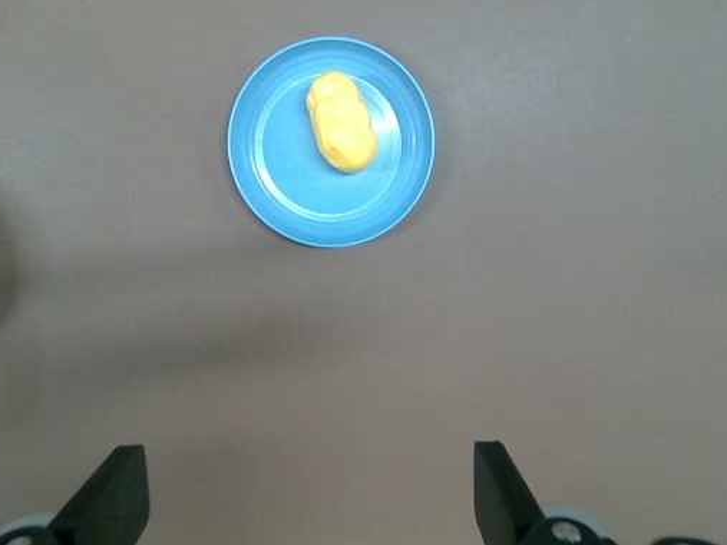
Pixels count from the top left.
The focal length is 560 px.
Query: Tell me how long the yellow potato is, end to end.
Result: 94 mm
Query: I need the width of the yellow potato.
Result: 52 mm
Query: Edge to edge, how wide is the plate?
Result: 197 mm
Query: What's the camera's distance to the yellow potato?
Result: 501 mm
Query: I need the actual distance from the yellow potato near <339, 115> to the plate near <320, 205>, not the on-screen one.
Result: 95 mm
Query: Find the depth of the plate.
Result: 552 mm
